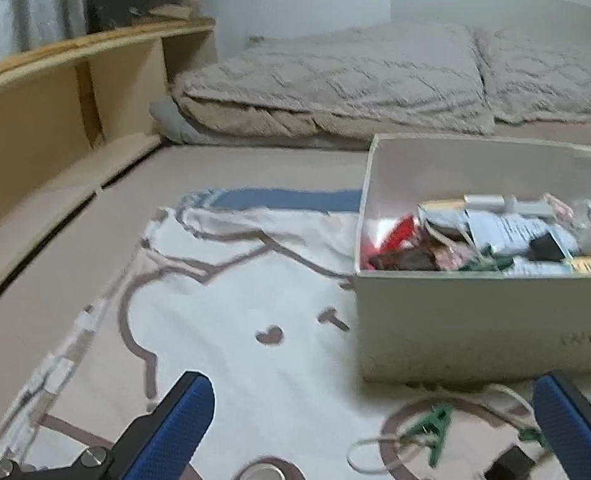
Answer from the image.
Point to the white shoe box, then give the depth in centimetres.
(524,325), 21.9 cm
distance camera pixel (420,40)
82.5 cm
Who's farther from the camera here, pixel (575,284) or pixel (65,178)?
pixel (65,178)
